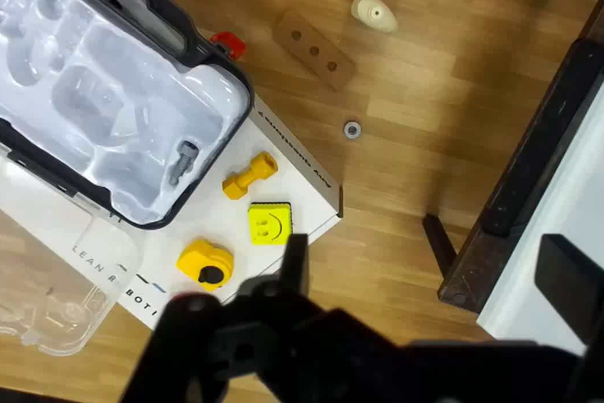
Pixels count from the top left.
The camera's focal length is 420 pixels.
the brown strip depth estimate ... 567 mm
farther one between the yellow bolt and the dark ledge ... The yellow bolt
greater camera distance (the table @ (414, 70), the white bottle) ... The table
